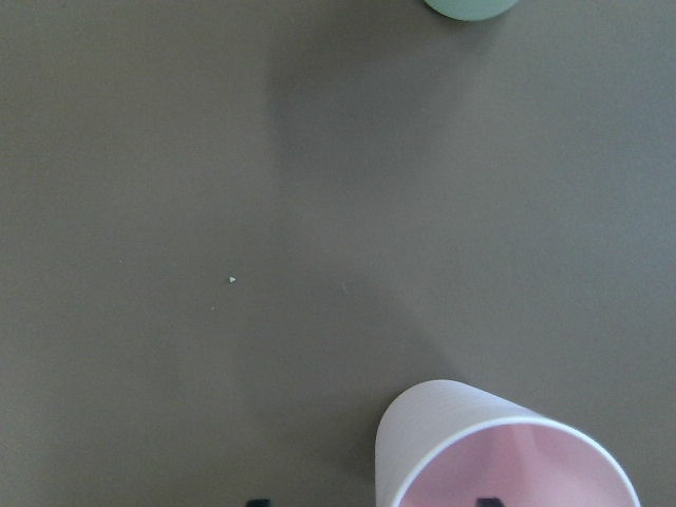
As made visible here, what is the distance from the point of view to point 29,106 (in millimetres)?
208

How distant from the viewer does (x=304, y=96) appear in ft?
0.705

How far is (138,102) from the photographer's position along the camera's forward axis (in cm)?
21.1

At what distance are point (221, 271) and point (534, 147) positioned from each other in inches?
5.91

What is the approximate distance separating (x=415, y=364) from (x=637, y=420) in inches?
4.19

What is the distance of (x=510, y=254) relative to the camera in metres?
0.220

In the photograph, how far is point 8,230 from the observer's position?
0.680ft

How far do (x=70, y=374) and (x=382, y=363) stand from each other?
0.134 m

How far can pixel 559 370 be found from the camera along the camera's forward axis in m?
0.222

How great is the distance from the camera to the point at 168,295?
0.211m

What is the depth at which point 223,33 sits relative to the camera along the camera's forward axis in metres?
0.213

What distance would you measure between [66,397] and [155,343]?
0.044m

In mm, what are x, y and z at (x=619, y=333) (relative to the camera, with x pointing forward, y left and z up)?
(223, -128, -35)

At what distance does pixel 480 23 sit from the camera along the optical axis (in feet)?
0.721

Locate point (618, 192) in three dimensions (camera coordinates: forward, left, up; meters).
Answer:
(0.223, -0.127, 0.029)

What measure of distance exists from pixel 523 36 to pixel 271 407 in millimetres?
199

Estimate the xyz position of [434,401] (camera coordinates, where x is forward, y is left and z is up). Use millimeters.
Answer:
(189, -37, -56)

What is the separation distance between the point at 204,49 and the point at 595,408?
0.774ft
